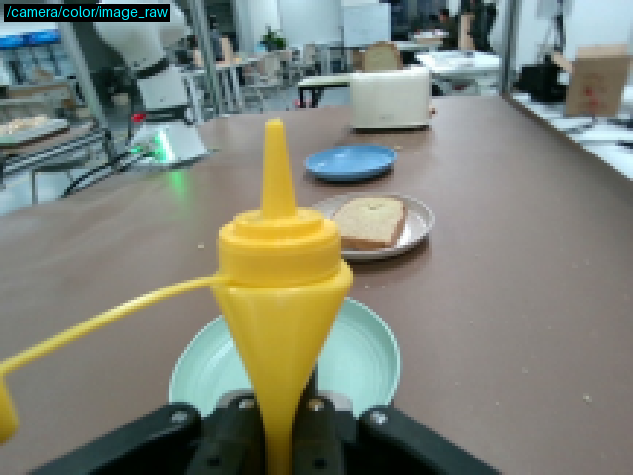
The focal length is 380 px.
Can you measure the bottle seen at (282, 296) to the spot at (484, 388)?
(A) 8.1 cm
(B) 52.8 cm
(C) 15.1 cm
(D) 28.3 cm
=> D
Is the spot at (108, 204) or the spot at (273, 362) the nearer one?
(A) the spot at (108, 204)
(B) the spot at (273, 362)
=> B
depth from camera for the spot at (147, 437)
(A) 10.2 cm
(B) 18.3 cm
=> A
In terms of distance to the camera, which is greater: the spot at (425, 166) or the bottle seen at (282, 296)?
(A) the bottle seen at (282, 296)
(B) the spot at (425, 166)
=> B
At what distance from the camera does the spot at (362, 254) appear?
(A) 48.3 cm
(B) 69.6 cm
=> A
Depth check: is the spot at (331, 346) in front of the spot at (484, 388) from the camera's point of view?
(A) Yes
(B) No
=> B
